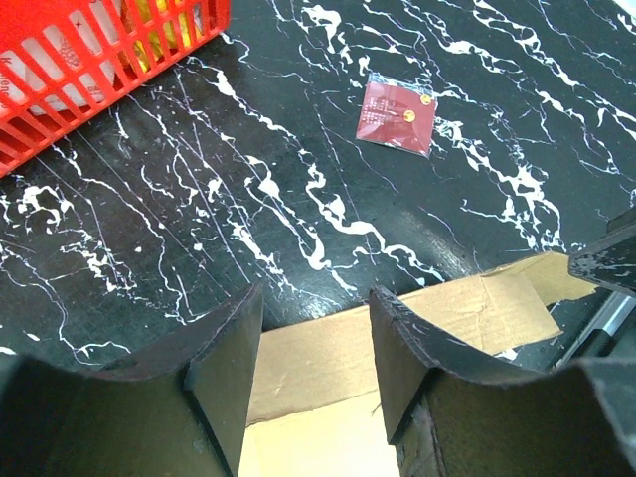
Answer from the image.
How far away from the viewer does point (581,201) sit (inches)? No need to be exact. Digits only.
14
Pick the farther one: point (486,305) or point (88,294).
point (88,294)
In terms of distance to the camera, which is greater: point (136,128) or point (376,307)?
point (136,128)
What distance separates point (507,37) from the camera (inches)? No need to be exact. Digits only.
16
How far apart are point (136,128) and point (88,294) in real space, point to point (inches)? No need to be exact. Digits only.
6
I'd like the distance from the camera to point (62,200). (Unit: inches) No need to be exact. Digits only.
13
